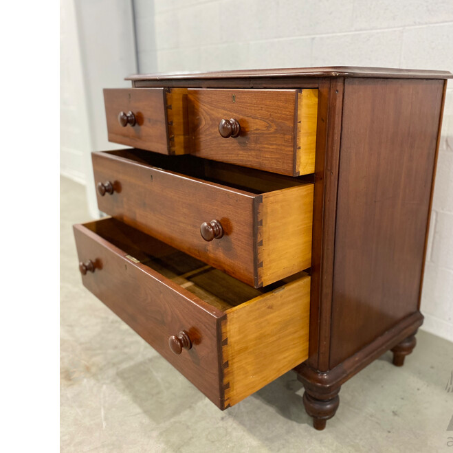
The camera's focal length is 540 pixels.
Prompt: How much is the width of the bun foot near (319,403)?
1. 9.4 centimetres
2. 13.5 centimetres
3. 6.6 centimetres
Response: 1

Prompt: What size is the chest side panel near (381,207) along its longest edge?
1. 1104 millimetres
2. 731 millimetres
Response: 2

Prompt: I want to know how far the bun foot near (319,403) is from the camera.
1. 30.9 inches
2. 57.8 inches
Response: 2

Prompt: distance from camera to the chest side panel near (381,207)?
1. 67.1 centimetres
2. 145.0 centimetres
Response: 2

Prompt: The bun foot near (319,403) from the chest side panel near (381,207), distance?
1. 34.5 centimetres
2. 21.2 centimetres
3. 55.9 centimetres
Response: 3

